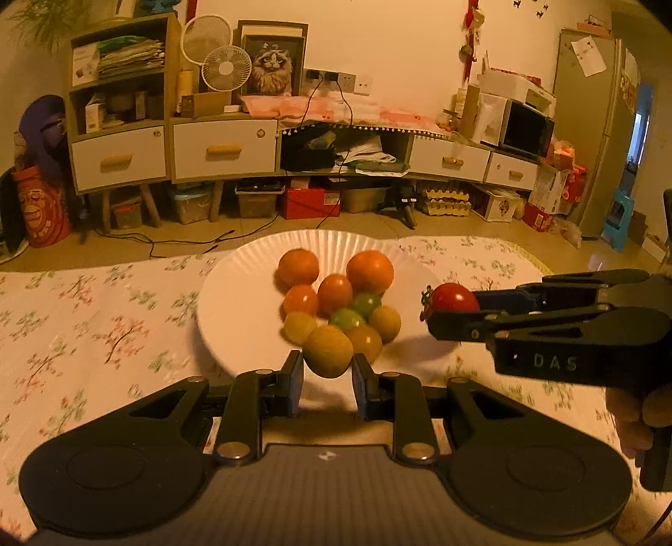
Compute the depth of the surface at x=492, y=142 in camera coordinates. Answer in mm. I'd say 1246 millimeters.
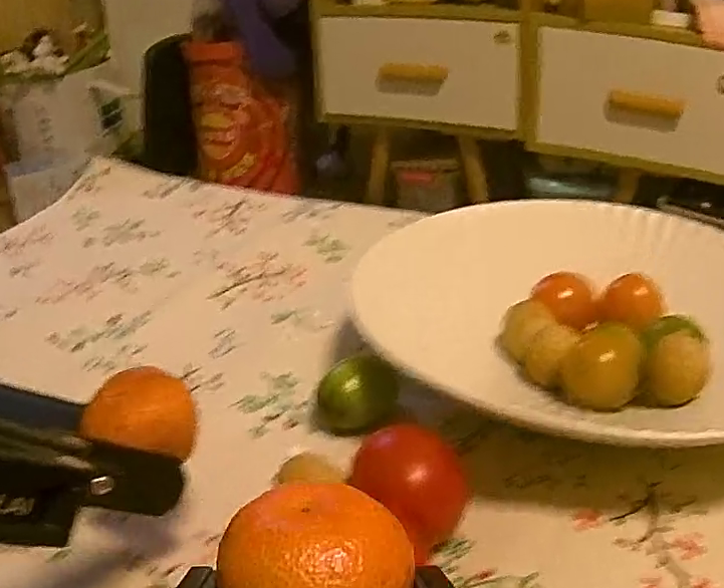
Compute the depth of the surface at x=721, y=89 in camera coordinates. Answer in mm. I'd say 1028 millimeters.
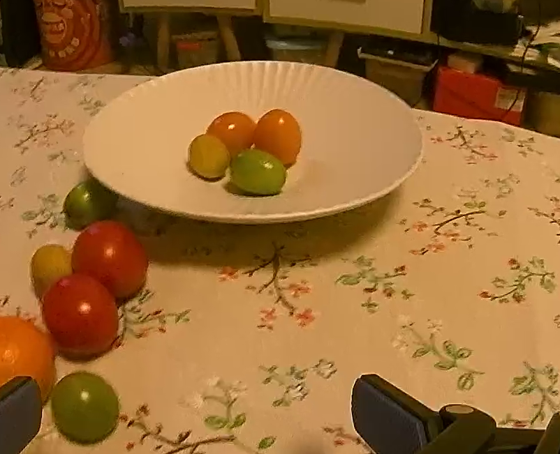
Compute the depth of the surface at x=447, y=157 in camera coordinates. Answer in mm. I'd say 368 millimeters.
